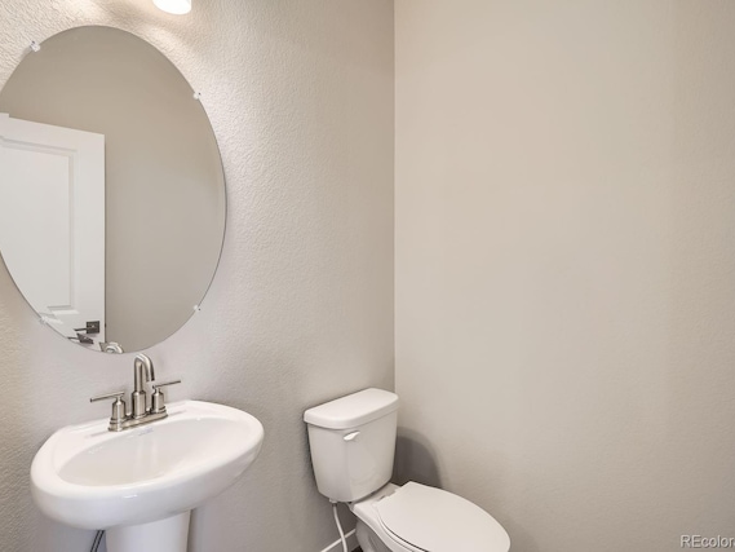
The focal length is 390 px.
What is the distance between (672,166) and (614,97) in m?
0.30

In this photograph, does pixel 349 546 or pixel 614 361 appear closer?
pixel 614 361

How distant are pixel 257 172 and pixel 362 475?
1199 millimetres

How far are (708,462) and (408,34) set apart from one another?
2.06 metres

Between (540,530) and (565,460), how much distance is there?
31 cm

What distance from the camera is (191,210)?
123cm

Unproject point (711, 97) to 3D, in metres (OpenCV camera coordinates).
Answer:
(1.06, -0.55, 1.26)

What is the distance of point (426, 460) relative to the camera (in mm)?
1874

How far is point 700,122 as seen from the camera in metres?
1.28

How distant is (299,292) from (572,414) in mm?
1120

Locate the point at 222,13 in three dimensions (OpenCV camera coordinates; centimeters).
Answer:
(-48, -87, 128)

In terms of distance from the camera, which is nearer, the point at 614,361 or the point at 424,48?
the point at 614,361

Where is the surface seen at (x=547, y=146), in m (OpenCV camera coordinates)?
(0.68, -0.49, 1.53)

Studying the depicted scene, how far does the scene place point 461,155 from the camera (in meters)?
1.74

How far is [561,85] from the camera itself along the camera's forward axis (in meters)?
1.50

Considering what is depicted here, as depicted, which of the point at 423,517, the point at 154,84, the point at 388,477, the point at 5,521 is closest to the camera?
the point at 5,521

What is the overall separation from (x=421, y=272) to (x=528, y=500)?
1028 millimetres

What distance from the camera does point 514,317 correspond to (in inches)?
63.4

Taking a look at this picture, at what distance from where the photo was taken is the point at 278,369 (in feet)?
4.75

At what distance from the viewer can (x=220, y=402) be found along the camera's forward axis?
1.28 metres

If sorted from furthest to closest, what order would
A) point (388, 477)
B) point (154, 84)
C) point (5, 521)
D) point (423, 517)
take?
point (388, 477), point (423, 517), point (154, 84), point (5, 521)

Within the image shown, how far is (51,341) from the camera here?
948 millimetres

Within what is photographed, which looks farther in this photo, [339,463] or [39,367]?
[339,463]
